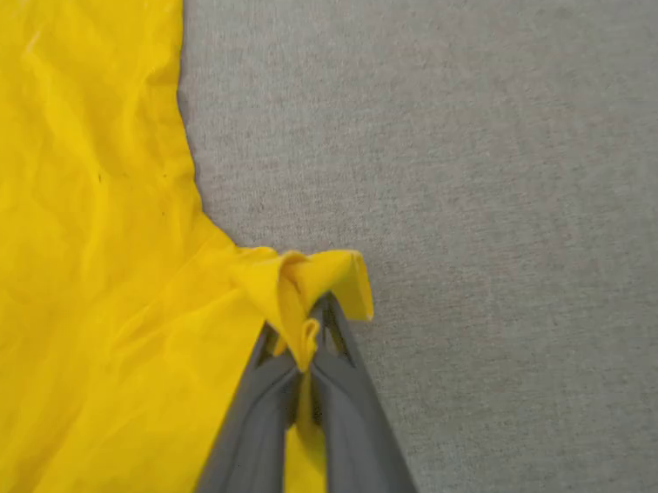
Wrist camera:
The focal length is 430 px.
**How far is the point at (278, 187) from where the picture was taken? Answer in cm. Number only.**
19.3

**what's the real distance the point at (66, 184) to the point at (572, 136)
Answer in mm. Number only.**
231

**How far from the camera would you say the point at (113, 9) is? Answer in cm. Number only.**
25.0

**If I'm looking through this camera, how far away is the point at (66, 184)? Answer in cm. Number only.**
19.6

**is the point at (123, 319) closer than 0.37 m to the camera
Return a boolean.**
true

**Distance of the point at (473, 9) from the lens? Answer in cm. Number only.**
22.3

